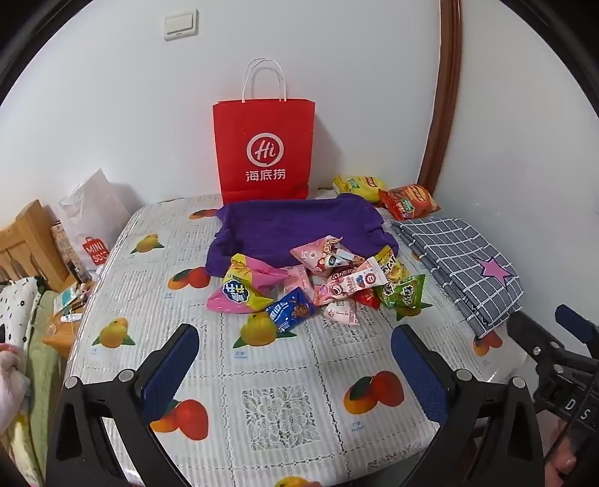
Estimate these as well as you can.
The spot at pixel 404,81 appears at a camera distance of 0.487 meters.
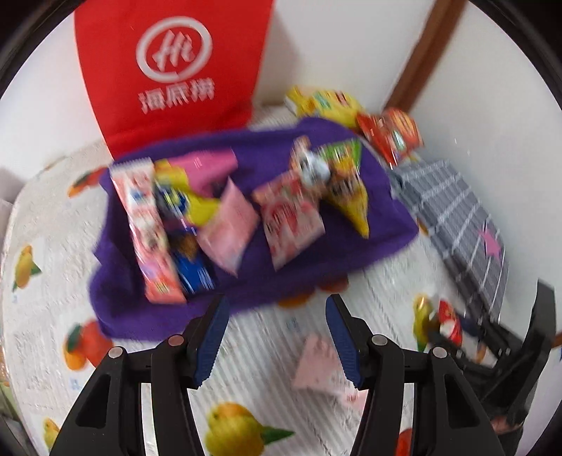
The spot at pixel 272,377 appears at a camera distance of 0.160 meters.
